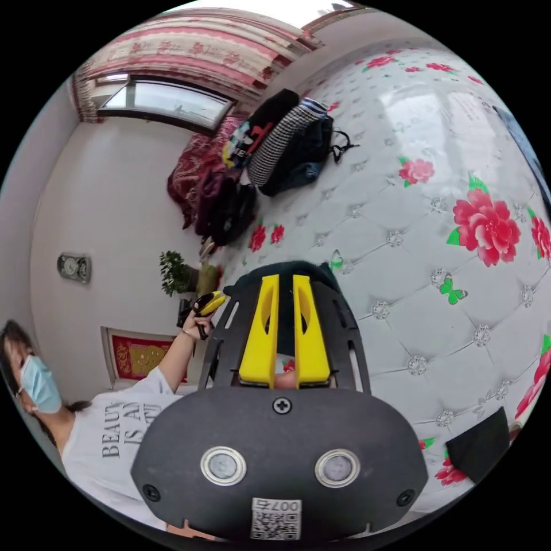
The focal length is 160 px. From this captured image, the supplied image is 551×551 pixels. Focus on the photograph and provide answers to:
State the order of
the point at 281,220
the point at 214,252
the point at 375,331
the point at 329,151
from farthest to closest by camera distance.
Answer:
the point at 214,252, the point at 281,220, the point at 329,151, the point at 375,331

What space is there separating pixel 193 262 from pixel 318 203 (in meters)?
2.07

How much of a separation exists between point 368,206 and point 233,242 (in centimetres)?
108.8

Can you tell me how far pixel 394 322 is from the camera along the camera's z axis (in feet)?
1.00

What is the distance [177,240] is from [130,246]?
68.3cm

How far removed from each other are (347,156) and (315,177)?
0.16 m

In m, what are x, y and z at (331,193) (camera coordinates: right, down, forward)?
(0.222, -0.336, 0.539)

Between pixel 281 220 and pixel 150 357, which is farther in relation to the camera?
pixel 150 357

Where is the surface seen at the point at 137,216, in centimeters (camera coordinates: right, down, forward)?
(-184.1, -87.4, 161.1)

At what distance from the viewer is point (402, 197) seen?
320 millimetres

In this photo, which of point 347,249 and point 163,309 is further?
point 163,309

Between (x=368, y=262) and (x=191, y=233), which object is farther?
(x=191, y=233)

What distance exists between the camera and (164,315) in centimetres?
207.6

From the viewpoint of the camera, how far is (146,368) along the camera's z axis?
2.03 m

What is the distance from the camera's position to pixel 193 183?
1520mm

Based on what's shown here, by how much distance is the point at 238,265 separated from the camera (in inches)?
43.17

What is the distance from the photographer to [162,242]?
6.229 ft

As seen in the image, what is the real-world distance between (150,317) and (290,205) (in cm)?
244.5

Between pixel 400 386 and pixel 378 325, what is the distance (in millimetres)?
159

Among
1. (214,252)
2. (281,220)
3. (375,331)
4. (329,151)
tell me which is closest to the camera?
(375,331)

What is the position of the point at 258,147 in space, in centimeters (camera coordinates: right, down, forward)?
(-7.2, -65.0, 62.1)

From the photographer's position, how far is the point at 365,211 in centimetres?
41.7

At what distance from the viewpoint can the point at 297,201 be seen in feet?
2.31
